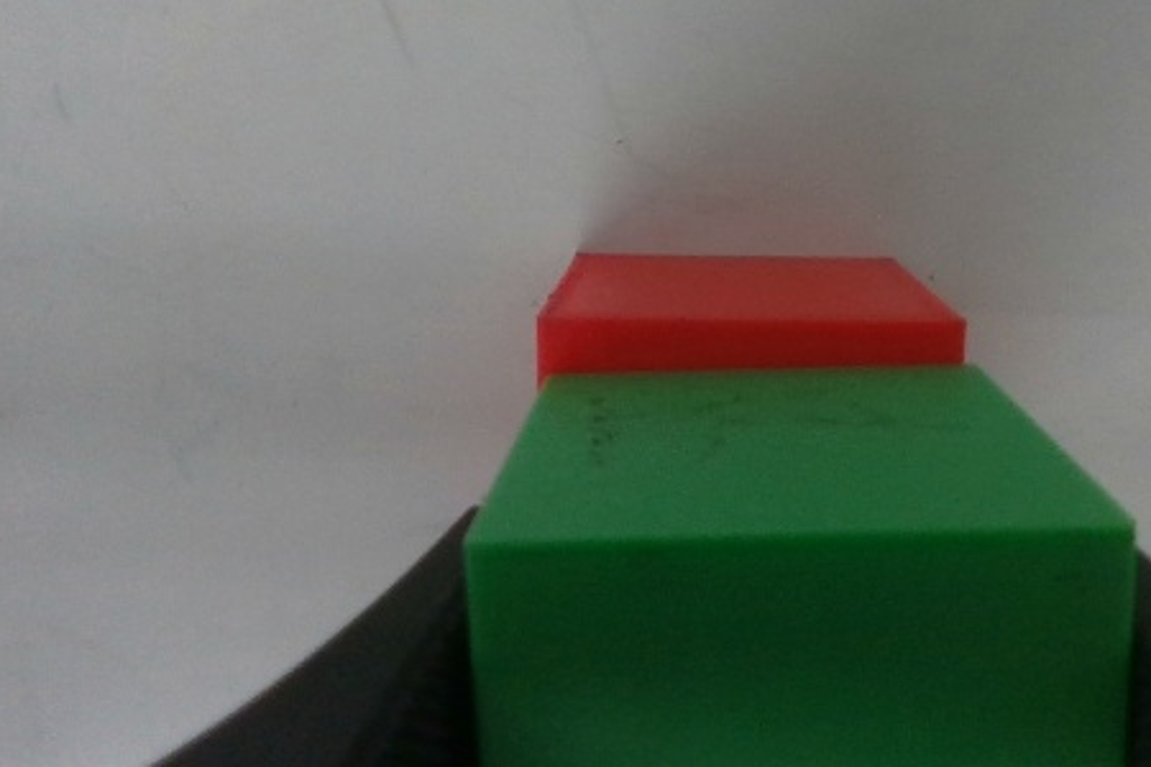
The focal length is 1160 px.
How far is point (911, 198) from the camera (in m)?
0.18
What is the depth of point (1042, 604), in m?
0.10
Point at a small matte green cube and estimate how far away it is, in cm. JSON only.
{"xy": [801, 558], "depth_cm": 9.9}
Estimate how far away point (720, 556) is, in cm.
9.9
